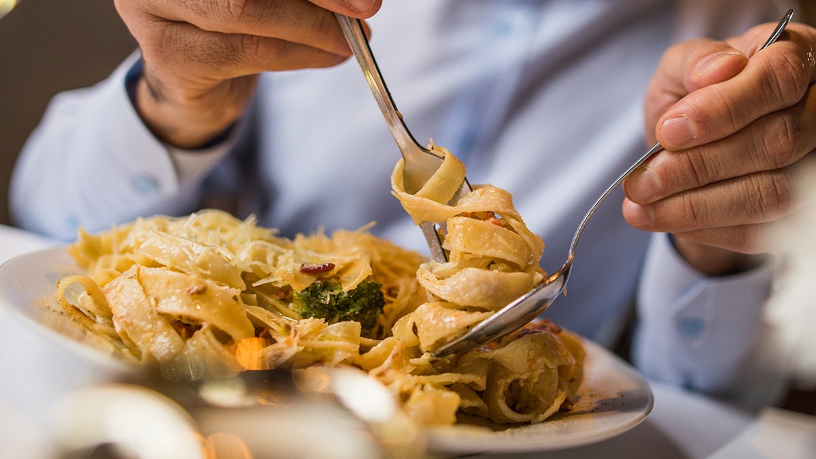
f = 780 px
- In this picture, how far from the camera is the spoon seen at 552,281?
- That's 278 mm.
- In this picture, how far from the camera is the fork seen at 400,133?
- That's 322 mm.
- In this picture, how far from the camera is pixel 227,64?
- That's 355 mm.
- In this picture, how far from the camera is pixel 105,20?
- That's 343 mm.
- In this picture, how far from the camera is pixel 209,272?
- That's 301 mm.
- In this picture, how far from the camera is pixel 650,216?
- That's 326 mm.
